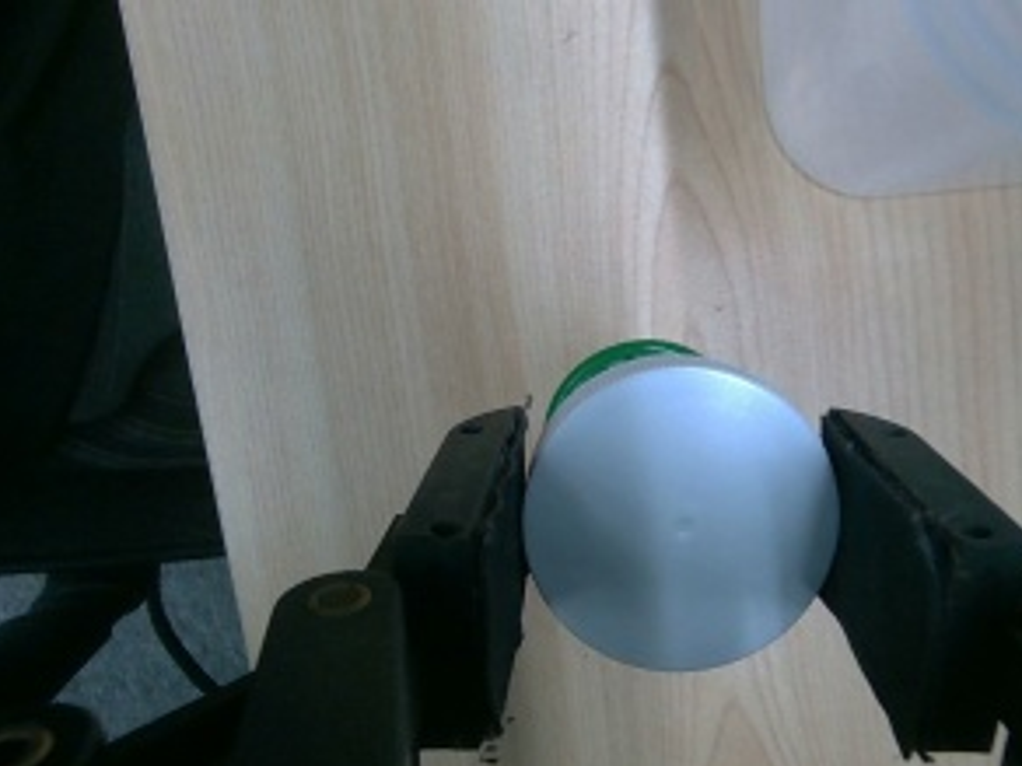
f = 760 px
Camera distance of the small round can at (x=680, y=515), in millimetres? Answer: Approximately 90 millimetres.
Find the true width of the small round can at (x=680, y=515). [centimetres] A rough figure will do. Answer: Close to 4 centimetres.
